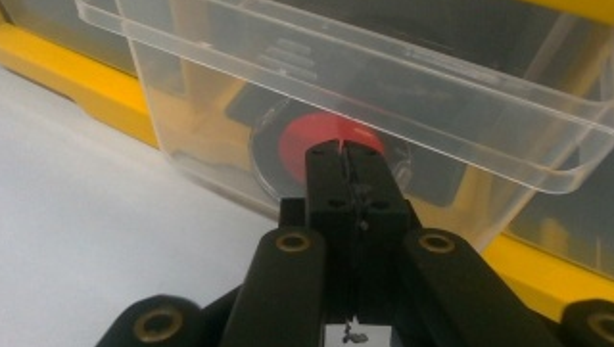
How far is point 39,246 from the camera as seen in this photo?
16.0 centimetres

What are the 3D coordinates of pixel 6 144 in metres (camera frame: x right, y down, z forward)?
(-0.139, -0.013, 0.189)

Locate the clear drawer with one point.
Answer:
[354,108]

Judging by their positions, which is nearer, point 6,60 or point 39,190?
point 39,190

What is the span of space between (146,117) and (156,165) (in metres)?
0.023

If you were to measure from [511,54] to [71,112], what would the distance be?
0.197 m

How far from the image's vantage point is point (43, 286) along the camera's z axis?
0.495ft

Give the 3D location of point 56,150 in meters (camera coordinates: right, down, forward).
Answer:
(-0.116, -0.011, 0.189)

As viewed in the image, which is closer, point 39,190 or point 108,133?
point 39,190

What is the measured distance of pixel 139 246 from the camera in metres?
0.164

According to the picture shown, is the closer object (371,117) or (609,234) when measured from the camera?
(371,117)

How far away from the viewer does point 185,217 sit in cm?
17.3

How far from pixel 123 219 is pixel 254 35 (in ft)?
0.349

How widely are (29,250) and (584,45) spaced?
19.0 cm

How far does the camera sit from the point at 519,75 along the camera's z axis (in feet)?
0.335

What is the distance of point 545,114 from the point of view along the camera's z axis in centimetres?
8.3

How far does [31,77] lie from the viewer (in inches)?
7.92

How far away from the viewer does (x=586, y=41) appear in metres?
0.091
